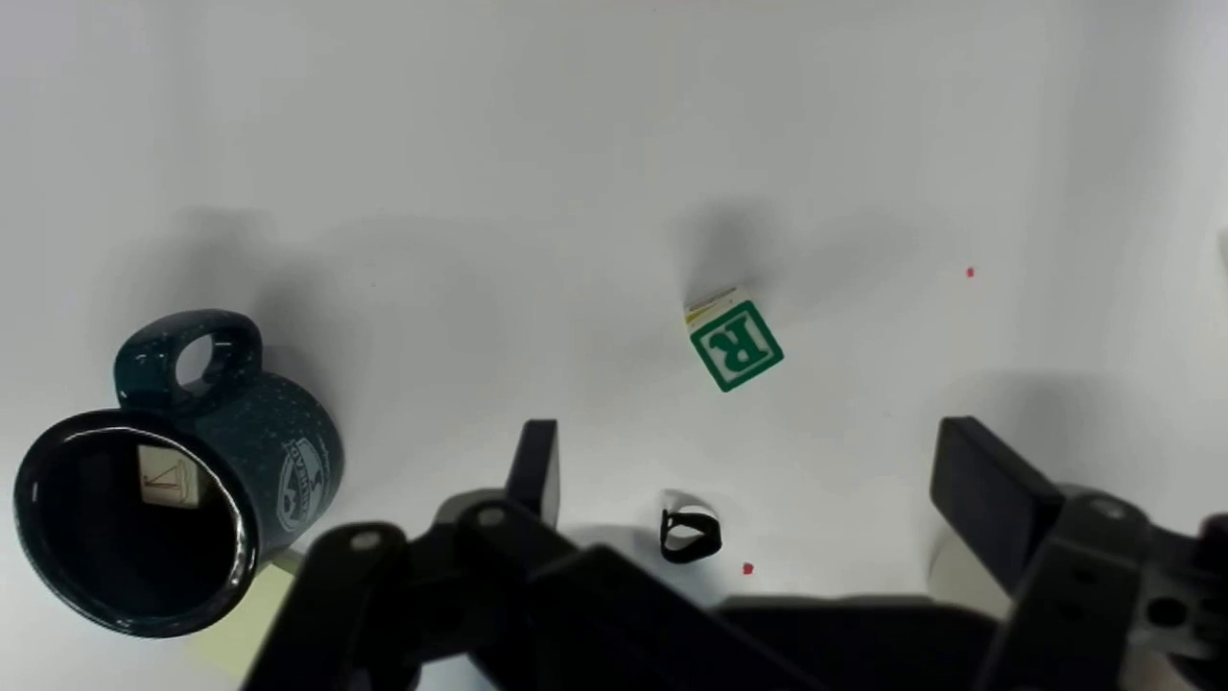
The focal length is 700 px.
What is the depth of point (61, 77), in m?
0.349
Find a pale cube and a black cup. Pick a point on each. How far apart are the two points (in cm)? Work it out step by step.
Pale cube: at (168, 477), depth ≈ 34.6 cm
Black cup: at (284, 432), depth ≈ 33.8 cm
Gap in the image plane ≈ 6.5 cm
Depth gap = 34.6 - 33.8 = 0.8 cm
Straight-line distance = sqrt(gap in the image plane^2 + depth gap^2) = sqrt(6.5^2 + 0.8^2) = 6.5 cm
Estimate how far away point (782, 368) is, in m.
0.354
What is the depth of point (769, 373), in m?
0.355
